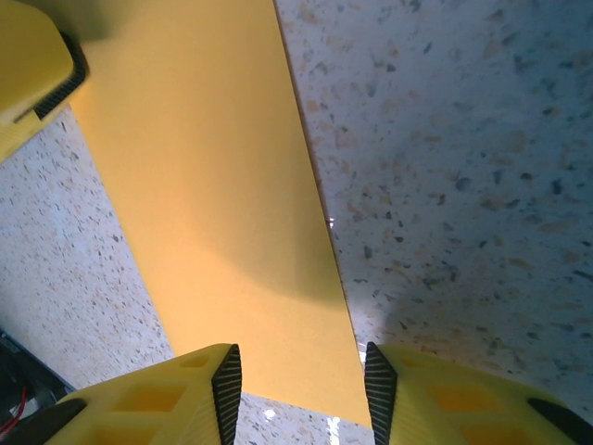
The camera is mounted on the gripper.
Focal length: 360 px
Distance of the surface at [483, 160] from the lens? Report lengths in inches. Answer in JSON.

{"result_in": 2.5}

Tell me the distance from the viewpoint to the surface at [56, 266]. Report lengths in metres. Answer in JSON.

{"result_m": 0.212}

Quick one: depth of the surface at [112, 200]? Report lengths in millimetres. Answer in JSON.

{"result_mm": 141}

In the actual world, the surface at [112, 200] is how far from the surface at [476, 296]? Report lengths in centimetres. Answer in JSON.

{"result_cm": 13.1}

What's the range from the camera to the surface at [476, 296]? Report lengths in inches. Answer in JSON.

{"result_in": 3.0}

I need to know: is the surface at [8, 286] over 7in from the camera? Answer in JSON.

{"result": true}

